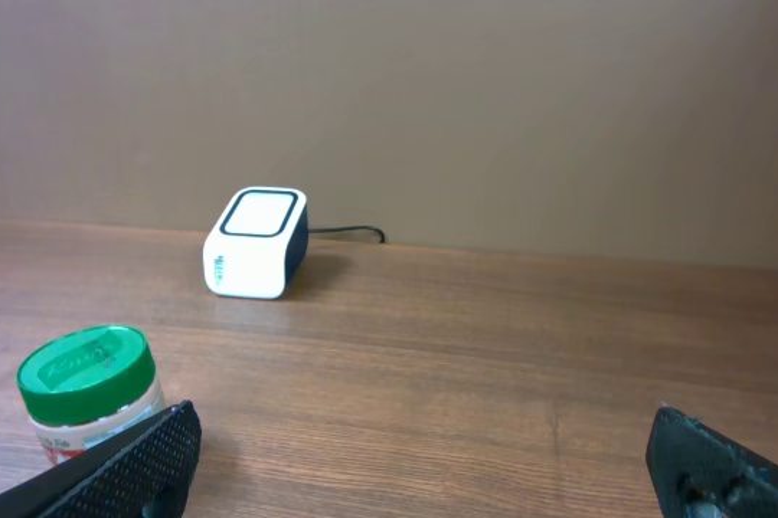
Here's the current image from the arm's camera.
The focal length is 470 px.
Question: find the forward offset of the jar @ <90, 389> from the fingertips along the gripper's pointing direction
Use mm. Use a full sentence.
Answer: Depth-wise, along the approach, the jar @ <90, 389> lies in front of the fingers by 125mm.

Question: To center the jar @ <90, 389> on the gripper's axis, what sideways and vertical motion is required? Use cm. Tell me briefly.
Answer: Move 18.1cm to the left and 9.8cm down.

